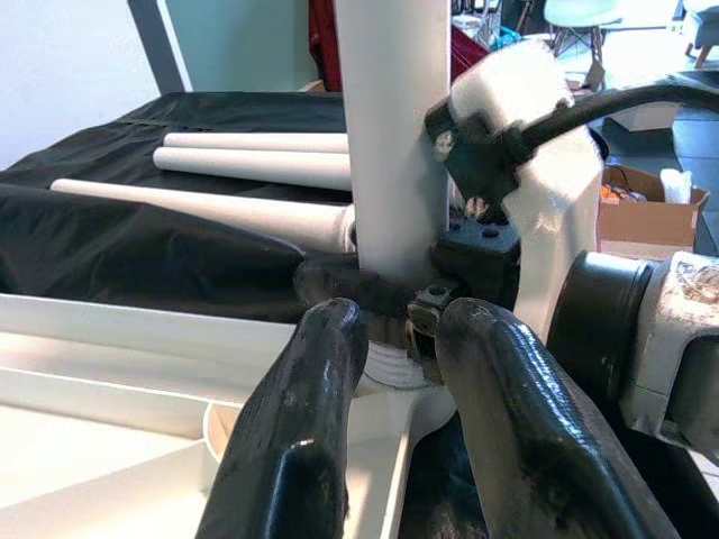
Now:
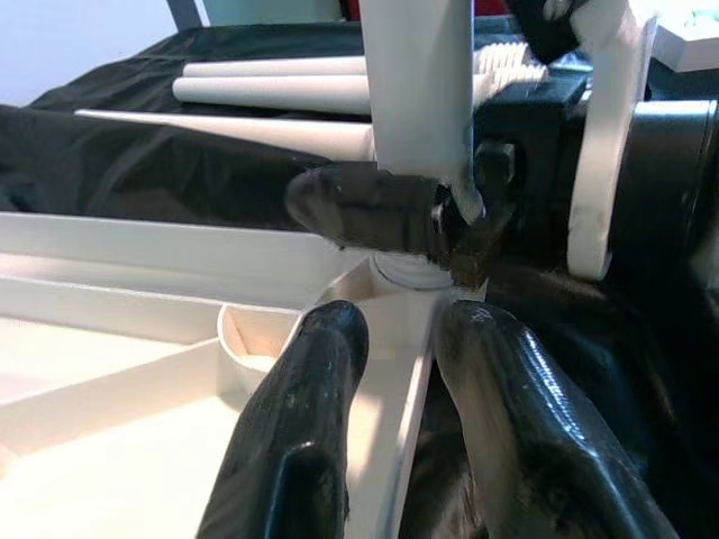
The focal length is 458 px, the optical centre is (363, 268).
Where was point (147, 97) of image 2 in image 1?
[128, 163]
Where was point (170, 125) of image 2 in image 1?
[150, 202]
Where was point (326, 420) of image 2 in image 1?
on the gripper
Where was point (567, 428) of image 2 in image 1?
on the gripper
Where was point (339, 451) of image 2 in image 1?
on the gripper
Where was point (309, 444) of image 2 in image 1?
on the gripper
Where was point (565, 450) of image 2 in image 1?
on the gripper
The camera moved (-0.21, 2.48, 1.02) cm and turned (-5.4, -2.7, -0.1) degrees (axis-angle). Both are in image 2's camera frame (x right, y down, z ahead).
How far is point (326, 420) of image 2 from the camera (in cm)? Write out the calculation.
Match in image 1: it moves with the camera, so can't triangulate
Depth ≈ 6.3 cm
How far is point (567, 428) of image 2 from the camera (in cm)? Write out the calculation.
Match in image 1: it moves with the camera, so can't triangulate
Depth ≈ 6.0 cm
